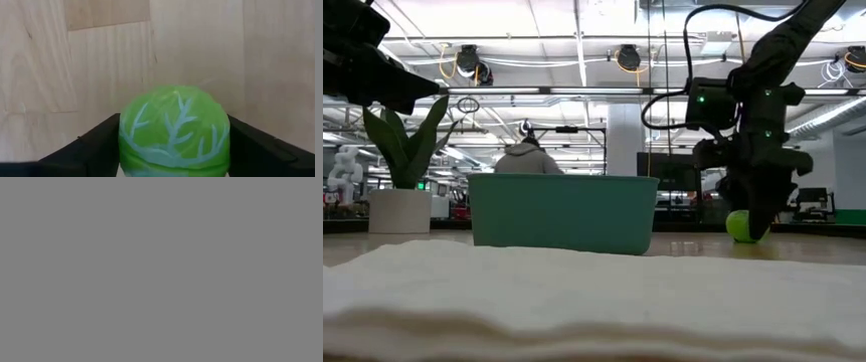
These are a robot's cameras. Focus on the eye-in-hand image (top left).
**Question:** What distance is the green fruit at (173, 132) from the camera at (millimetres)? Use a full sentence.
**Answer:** From where the picture was taken, the green fruit at (173, 132) is about 74 millimeters away.

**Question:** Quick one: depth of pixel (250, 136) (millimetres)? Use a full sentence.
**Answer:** The distance from the camera to pixel (250, 136) is 75 millimeters.

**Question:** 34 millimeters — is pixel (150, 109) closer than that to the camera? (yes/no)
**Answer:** no

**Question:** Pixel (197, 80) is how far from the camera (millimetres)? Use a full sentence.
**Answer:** The estimated depth of pixel (197, 80) from the camera is 110 millimeters.

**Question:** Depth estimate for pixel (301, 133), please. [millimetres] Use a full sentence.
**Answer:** Pixel (301, 133) appears at a camera distance of 110 millimeters.

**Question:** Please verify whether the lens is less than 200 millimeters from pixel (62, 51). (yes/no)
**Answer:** yes

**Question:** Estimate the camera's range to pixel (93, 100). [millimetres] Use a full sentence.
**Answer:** Looking through the camera, pixel (93, 100) is about 117 millimeters away.

